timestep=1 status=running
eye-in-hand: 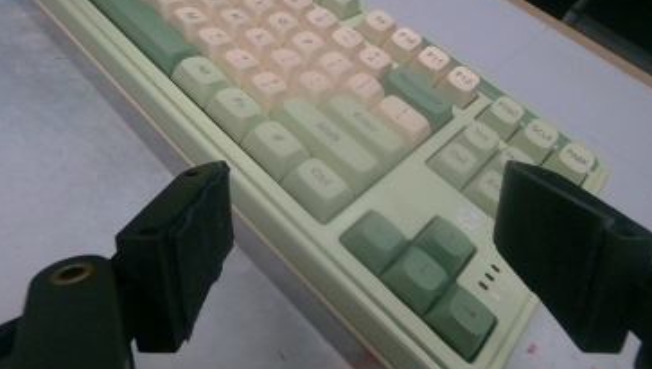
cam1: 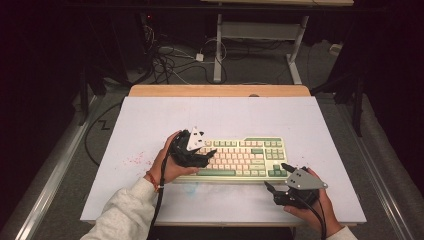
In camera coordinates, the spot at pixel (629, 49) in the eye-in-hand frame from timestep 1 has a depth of 1.339 meters.
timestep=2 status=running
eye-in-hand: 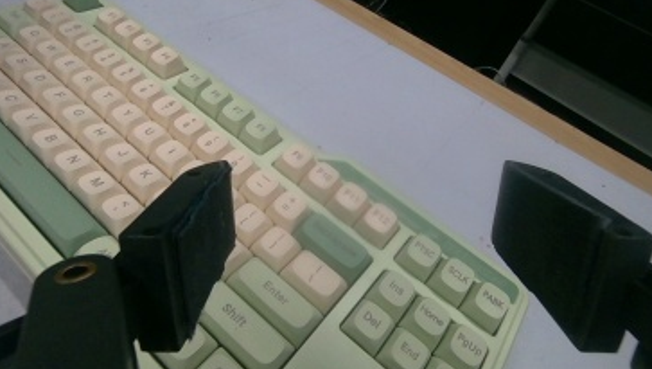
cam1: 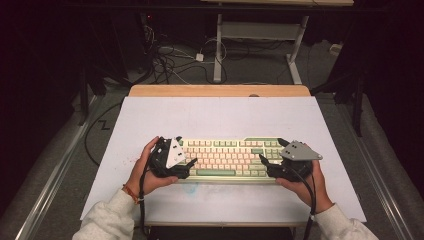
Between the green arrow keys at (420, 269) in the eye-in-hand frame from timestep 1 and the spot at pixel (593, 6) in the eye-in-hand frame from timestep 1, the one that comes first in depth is the green arrow keys at (420, 269) in the eye-in-hand frame from timestep 1.
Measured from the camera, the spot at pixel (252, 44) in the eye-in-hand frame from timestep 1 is 0.183 meters away.
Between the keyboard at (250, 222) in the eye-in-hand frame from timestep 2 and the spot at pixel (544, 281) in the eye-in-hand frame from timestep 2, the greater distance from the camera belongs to the keyboard at (250, 222) in the eye-in-hand frame from timestep 2.
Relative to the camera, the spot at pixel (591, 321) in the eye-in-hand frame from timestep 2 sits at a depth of 0.072 meters.
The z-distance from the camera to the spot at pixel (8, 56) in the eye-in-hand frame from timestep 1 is 0.180 meters.
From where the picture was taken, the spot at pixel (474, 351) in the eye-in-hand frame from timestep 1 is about 0.125 meters away.
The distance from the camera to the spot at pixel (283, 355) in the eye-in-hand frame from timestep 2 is 0.153 meters.
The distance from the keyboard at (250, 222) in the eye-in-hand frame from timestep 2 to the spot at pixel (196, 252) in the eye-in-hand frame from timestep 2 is 0.111 meters.
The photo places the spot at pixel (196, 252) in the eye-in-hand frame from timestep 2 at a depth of 0.077 meters.
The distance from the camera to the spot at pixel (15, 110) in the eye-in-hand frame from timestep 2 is 0.202 meters.
